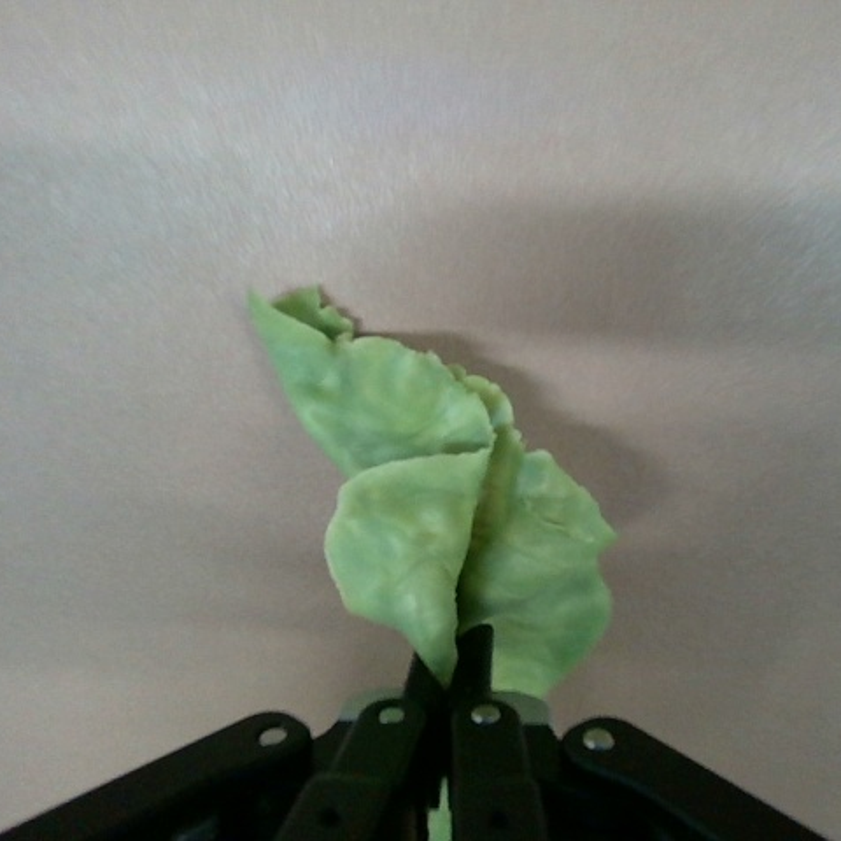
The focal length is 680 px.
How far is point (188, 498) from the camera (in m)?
0.181
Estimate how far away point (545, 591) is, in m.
0.153
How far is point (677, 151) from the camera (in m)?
0.153
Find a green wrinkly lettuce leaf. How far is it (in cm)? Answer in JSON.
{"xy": [459, 530], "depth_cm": 13.9}
